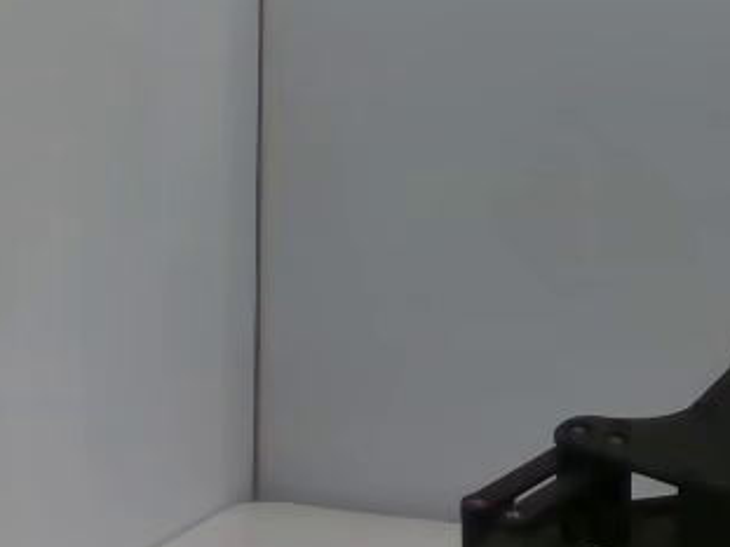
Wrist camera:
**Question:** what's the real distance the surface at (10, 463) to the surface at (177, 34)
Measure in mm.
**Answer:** 258

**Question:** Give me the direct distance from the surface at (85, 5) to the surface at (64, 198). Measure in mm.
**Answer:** 98

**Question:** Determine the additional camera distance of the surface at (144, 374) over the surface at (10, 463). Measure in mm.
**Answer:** 107

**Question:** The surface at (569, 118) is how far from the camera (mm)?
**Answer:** 825

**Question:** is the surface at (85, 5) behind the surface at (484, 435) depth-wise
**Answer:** no

